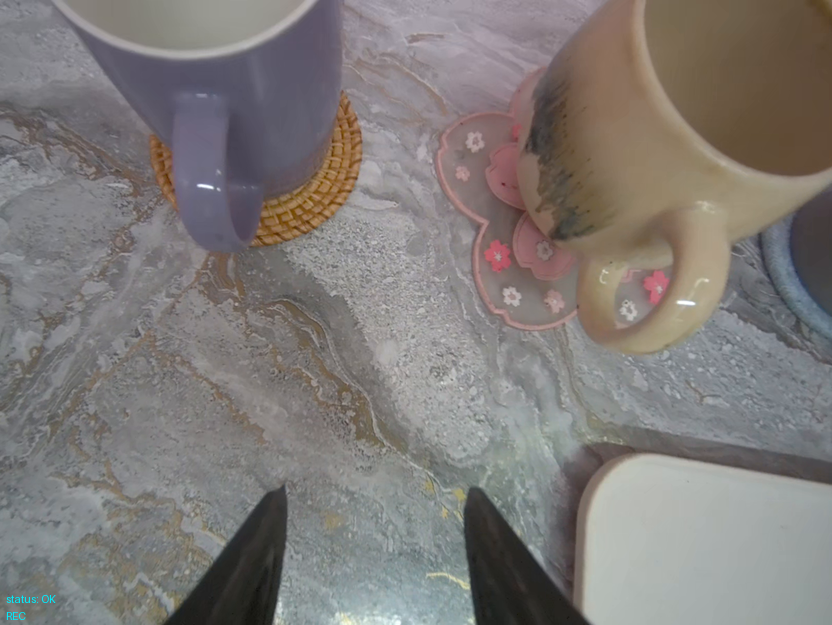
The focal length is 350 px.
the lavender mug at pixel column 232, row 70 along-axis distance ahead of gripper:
5 cm
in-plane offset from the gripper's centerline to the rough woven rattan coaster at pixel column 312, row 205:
3 cm to the left, 5 cm up
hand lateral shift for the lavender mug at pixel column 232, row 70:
4 cm to the left
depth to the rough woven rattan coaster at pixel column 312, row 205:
18 cm
